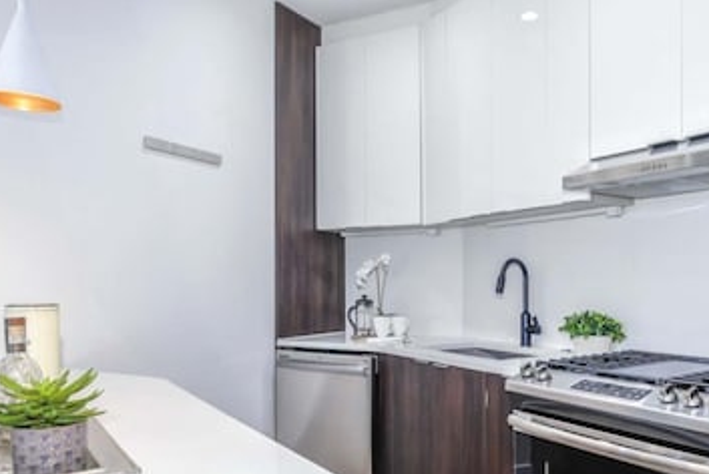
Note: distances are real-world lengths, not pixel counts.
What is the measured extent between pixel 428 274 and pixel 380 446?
0.98m

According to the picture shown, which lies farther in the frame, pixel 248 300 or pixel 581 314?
pixel 248 300

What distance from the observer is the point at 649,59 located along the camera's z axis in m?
1.85

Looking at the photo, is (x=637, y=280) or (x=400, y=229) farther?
(x=400, y=229)

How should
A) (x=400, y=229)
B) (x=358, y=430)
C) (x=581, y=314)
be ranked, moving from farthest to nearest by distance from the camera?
(x=400, y=229), (x=358, y=430), (x=581, y=314)

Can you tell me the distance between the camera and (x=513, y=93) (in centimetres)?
242

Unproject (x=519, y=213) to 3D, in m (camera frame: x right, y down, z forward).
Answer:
(0.71, -0.10, 2.51)

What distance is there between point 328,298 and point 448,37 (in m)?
1.58

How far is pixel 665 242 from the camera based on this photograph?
2.11 m

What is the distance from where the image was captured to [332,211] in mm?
3390

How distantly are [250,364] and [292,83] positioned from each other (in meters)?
1.53

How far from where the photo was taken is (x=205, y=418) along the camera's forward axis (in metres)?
1.43

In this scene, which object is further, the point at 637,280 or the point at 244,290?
the point at 244,290

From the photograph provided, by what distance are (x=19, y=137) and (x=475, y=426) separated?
6.55 feet

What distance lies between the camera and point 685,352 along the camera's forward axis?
6.58ft

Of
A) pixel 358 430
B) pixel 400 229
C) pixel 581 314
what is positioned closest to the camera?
pixel 581 314

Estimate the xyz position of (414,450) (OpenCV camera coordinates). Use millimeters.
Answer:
(266, 942, 2546)

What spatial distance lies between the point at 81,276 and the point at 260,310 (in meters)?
0.89

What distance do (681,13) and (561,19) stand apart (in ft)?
1.68

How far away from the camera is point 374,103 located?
3.22 meters

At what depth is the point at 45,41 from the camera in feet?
8.44

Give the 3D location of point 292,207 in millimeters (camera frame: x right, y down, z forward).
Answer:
(-318, -148, 3413)

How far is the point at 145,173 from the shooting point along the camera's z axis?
9.31 ft
